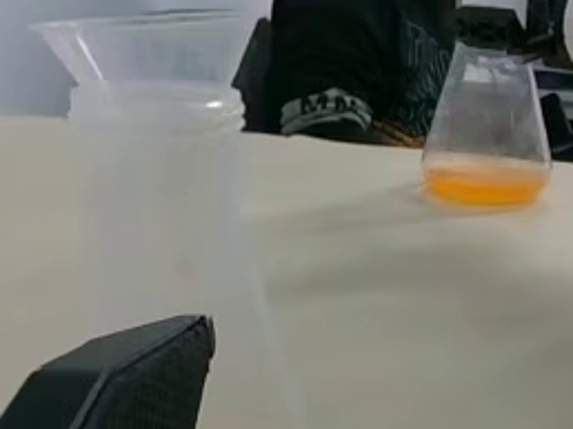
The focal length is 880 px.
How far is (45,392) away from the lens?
78mm

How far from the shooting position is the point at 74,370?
3.23 inches

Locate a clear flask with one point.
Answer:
[485,130]

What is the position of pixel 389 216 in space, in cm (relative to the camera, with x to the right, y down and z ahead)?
(6.8, 0.2, 58.5)

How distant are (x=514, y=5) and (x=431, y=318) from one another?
0.203 metres

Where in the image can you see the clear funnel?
(149,52)

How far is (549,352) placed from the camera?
376mm

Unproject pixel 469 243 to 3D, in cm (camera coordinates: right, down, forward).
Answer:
(11.1, 1.7, 52.9)

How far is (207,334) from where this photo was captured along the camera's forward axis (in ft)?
0.331

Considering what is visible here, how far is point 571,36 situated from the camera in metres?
0.484

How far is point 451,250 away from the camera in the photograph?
0.515m

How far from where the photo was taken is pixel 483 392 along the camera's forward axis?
0.341 m

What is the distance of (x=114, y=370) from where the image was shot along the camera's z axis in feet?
0.263
